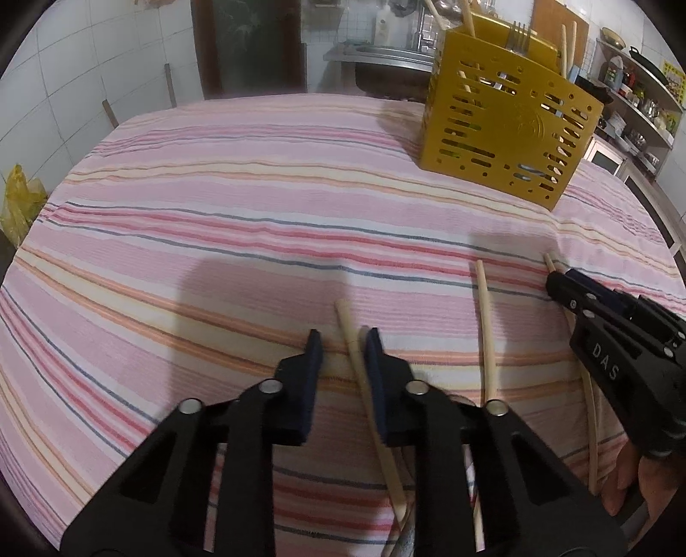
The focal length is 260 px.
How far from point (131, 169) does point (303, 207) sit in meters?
0.223

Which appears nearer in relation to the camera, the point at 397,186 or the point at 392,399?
the point at 392,399

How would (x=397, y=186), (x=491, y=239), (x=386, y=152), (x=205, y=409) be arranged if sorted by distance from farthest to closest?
(x=386, y=152) > (x=397, y=186) > (x=491, y=239) > (x=205, y=409)

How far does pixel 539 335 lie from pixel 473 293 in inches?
2.03

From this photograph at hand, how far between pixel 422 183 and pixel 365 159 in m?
0.053

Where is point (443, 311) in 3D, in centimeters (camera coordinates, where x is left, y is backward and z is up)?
(-5.3, -13.2, -2.0)

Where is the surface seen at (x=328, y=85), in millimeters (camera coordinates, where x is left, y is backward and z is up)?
(78, -1181, 1025)

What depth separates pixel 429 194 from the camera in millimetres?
188

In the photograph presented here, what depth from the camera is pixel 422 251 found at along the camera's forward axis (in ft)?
0.506

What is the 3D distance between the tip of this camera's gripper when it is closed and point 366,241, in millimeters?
62

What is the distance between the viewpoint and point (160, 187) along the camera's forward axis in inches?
7.32

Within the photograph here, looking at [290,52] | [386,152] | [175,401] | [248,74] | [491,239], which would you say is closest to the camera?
[175,401]

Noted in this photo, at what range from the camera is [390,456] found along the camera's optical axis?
9.0 cm

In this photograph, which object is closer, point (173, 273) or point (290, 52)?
point (173, 273)

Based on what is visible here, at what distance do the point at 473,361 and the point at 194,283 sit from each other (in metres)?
0.157

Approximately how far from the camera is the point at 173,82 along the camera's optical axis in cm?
106.0

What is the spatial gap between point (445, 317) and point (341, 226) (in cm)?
8.3

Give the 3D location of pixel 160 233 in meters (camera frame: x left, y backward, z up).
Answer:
(0.130, -0.156, 0.028)

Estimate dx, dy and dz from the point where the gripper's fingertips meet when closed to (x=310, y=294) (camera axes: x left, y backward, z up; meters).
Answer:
(0.017, -0.006, 0.024)

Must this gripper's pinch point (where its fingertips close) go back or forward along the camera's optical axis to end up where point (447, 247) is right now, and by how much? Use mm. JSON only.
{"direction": "forward", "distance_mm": 26}

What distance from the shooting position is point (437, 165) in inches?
8.29

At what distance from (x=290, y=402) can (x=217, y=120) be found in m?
0.332

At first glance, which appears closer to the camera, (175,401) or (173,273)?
(175,401)

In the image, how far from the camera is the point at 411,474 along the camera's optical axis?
0.086 m

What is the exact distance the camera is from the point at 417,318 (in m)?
0.130

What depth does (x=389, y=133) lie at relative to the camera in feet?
0.806

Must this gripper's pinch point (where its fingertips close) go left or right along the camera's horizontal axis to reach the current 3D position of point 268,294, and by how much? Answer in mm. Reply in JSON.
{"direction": "left", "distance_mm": 39}
